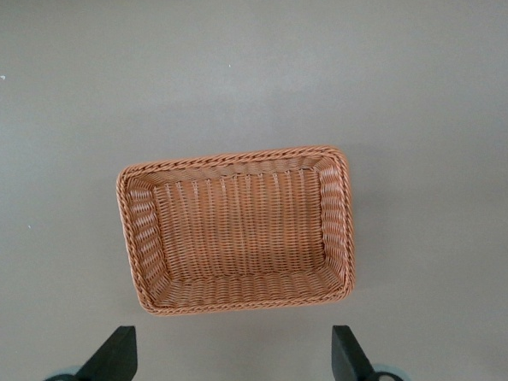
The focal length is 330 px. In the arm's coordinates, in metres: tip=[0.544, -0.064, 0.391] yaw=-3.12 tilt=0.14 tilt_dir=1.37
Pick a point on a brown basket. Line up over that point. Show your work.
Brown basket: pixel (236, 157)
Where the gripper would land: (256, 193)
Offset right in the image ≈ -0.027 m
Offset up in the image ≈ 0.063 m
Image right, in the arm's axes = (cos(yaw), sin(yaw)) = (cos(-3.12), sin(-3.12)) = (-1.000, -0.022)
Image up, in the arm's axes = (-sin(yaw), cos(yaw)) = (0.022, -1.000)
Move = offset right × image right + offset up × image up = -0.027 × (-1.000, -0.022) + 0.063 × (0.022, -1.000) = (0.028, -0.062) m
New position = tip + move = (0.544, -0.064) + (0.028, -0.062) = (0.572, -0.126) m
Distance to move = √(0.028² + (-0.062)²) = 0.068 m
Already lined up (within 0.02 m)? 0.068 ≥ 0.02, so no
